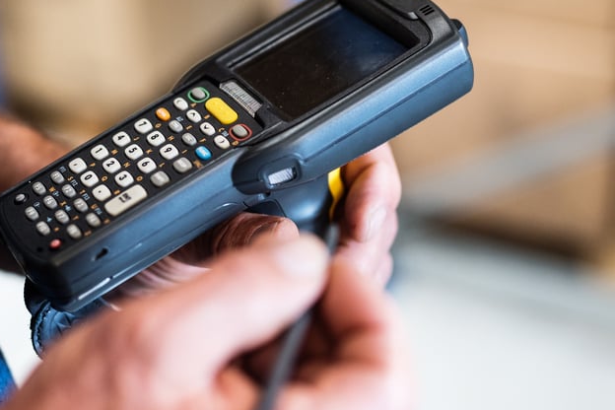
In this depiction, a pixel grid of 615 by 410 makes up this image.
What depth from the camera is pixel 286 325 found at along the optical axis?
425 mm

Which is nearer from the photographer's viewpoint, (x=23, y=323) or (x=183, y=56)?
(x=23, y=323)

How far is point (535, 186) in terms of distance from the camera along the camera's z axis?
1.63 metres

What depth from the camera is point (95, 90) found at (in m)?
1.82

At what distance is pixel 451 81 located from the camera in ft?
1.93

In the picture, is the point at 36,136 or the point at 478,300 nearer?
the point at 36,136

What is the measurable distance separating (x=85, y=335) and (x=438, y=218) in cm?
132

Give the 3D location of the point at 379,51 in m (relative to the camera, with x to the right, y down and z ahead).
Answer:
(0.04, -0.08, 0.60)

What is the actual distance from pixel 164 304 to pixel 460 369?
1.17 m

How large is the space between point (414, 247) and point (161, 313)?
130 cm

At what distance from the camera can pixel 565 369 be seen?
1536 millimetres

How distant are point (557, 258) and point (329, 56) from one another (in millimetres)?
1135

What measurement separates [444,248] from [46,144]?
3.42 ft

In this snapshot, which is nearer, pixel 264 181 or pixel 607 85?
pixel 264 181

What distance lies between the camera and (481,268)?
1.67m

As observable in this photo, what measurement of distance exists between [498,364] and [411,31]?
1008 millimetres

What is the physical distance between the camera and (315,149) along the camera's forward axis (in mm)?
561

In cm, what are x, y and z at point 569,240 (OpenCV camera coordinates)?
(36, 5, 167)

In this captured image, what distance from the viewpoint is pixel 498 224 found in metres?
1.70

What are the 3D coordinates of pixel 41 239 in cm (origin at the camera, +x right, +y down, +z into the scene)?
(-12, 2, 56)

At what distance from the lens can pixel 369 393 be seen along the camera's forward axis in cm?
40

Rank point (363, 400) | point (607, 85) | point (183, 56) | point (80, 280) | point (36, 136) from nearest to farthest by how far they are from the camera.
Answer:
point (363, 400) < point (80, 280) < point (36, 136) < point (607, 85) < point (183, 56)

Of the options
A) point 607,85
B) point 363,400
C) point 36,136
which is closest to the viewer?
point 363,400
